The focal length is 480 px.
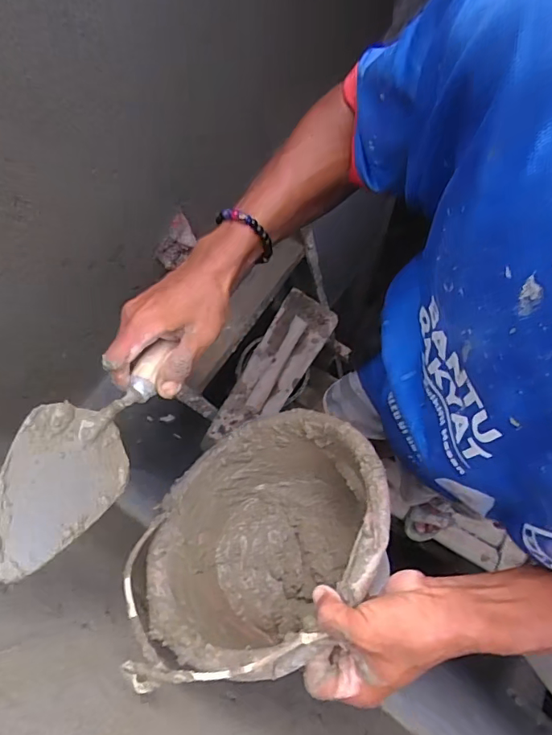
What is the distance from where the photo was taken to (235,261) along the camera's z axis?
414 mm

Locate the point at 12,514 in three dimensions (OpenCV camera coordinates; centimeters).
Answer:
(-17.6, 9.8, 32.0)

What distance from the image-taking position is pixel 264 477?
0.57 metres

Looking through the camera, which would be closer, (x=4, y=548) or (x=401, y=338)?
(x=4, y=548)

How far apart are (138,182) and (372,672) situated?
0.62 meters

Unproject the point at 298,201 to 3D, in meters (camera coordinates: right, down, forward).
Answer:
(0.020, -0.151, 0.434)

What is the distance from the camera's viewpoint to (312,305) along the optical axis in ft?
4.16

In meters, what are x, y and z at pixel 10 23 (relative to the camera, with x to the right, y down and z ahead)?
(-0.221, -0.285, 0.397)

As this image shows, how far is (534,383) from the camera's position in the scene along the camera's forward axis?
26.4 cm

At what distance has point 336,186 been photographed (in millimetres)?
452

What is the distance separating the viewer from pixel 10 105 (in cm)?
43.7

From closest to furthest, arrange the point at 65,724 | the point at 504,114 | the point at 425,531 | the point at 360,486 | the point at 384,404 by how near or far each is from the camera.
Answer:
the point at 504,114
the point at 65,724
the point at 360,486
the point at 384,404
the point at 425,531

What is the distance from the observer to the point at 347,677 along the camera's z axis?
33.7cm

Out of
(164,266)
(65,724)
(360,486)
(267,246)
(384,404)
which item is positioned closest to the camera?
(65,724)

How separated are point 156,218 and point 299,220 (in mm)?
363

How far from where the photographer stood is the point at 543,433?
10.81 inches

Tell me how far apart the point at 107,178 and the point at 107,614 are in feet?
1.62

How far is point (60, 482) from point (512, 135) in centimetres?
36.1

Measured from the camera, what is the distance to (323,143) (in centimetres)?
42.8

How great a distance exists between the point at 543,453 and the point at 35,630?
1.221ft

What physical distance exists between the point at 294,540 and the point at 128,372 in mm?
277

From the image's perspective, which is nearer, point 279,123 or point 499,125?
point 499,125

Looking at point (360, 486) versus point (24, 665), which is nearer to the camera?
point (24, 665)
